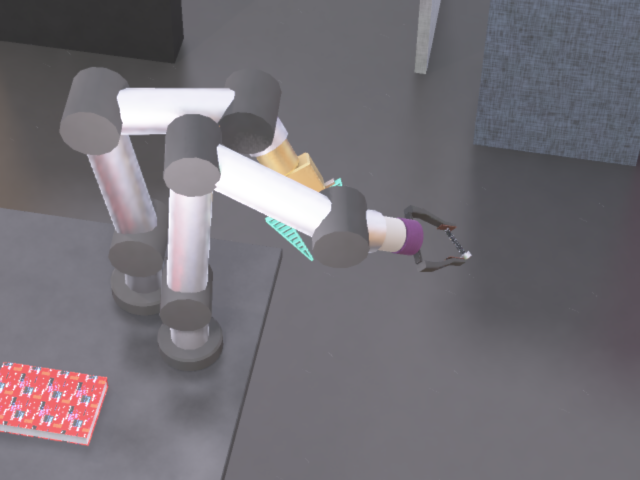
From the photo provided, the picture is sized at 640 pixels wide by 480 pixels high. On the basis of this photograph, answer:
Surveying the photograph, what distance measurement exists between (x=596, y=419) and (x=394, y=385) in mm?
501

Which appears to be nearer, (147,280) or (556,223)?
(147,280)

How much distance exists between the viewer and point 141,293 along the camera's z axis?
9.623 ft

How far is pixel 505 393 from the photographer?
3847 millimetres

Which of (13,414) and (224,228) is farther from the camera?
(224,228)

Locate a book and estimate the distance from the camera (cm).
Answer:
(50, 403), 277.5 cm

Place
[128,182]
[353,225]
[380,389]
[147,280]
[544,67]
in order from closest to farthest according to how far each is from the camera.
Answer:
[353,225] < [128,182] < [147,280] < [380,389] < [544,67]

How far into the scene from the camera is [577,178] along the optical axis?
14.232ft

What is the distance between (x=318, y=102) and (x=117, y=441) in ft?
6.441

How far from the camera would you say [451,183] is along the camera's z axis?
4.320 meters

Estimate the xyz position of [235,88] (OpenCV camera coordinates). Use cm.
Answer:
(-14.6, -26.2, 269.0)

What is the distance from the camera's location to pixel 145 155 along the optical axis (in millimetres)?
4378

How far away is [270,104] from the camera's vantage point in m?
2.684

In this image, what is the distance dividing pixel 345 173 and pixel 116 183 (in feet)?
5.532

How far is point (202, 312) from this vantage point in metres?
2.742

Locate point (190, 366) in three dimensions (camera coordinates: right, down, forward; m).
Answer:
(-0.237, 0.231, 2.842)

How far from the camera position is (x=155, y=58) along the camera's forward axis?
4625 mm

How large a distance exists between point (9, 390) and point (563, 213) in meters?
1.933
